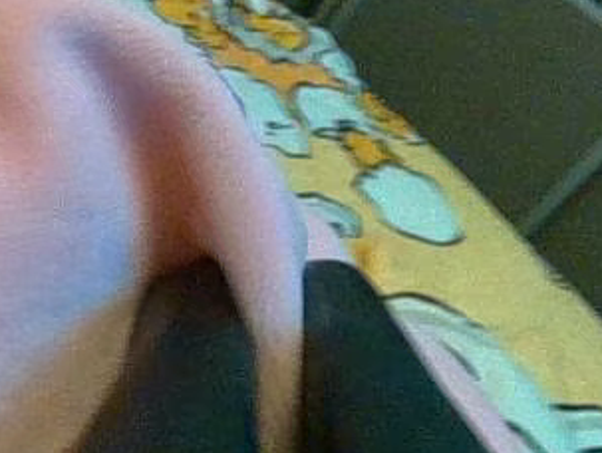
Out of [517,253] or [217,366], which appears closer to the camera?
[217,366]

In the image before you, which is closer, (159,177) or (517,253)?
(159,177)

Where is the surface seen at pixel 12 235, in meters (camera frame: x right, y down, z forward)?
(-0.030, 0.001, 0.081)

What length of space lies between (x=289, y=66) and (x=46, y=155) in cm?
88.1

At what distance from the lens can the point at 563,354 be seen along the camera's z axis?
2.603ft

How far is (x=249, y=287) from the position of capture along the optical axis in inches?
3.09

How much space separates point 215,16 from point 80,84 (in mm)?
892

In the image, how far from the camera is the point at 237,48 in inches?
35.81

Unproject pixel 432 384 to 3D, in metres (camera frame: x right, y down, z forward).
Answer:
(0.011, 0.014, 0.075)

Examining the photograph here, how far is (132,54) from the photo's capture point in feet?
0.277

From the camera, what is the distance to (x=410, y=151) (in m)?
0.967

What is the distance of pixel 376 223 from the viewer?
2.544 feet

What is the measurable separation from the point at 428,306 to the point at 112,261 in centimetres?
55.5

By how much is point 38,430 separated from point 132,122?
3.3 cm

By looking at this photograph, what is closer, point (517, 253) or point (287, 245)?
point (287, 245)

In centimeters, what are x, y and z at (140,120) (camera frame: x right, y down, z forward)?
(-1.7, -1.1, 8.5)

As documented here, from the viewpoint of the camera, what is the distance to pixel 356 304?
82mm

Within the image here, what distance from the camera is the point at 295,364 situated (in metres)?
0.076

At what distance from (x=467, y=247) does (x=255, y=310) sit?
2.580 feet

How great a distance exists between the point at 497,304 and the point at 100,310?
73.5 centimetres

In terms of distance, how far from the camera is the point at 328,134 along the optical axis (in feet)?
2.822
